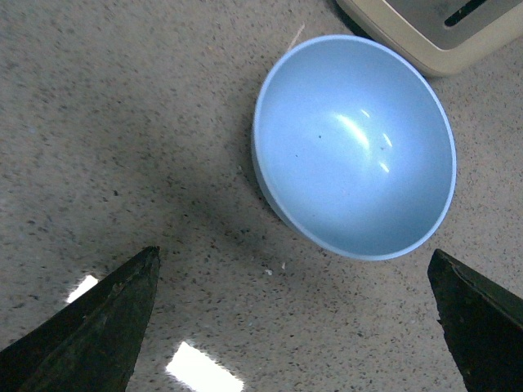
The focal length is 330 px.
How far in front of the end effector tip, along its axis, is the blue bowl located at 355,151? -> 15.0 cm.
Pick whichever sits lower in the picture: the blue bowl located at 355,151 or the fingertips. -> The fingertips are lower in the picture.
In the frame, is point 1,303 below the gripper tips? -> Yes.
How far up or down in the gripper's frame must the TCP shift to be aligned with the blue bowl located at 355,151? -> It's 2.3 cm down in the gripper's frame.
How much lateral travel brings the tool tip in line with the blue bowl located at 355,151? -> 6.0 cm right, approximately.
